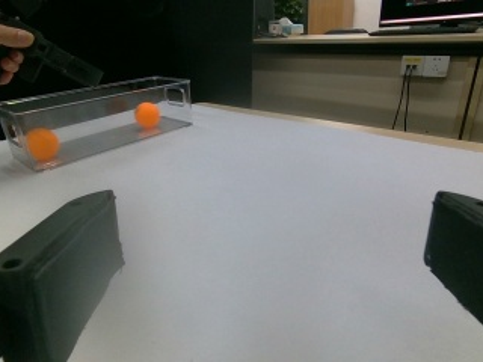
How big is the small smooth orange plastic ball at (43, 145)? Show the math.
True size ≈ 3.8 cm
Edge pixels: (43, 128), (43, 160)
Apparent size = 160 − 128 = 32 px
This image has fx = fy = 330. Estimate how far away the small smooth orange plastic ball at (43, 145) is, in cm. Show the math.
Depth = focal length × true size / apparent size = 330 × 3.8 / 32 = 39.2 cm
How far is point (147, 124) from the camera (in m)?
0.482
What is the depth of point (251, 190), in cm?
32.0
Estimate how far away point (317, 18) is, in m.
2.326
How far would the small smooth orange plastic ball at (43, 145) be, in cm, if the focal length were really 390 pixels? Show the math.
Depth = focal length × true size / apparent size = 390 × 3.8 / 32 = 46.3 cm
